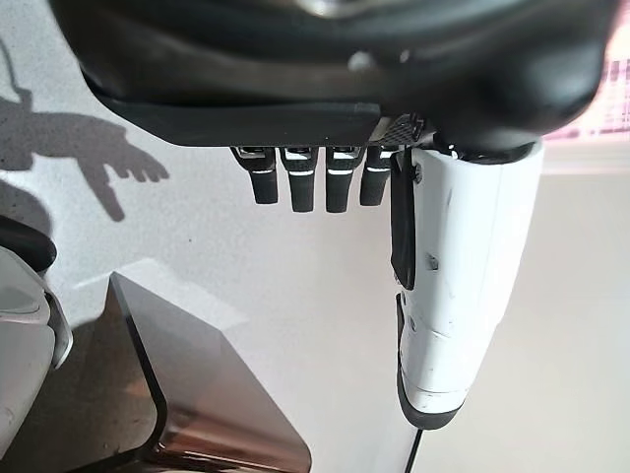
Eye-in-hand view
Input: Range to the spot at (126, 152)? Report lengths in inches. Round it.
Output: 20 in
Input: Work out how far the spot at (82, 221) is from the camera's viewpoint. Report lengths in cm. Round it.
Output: 48 cm
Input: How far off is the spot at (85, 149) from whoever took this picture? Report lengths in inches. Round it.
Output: 18 in
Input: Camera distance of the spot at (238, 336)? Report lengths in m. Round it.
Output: 0.74 m
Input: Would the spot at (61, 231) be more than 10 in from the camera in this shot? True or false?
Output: True
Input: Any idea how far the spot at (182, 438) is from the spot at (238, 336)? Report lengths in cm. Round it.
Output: 47 cm
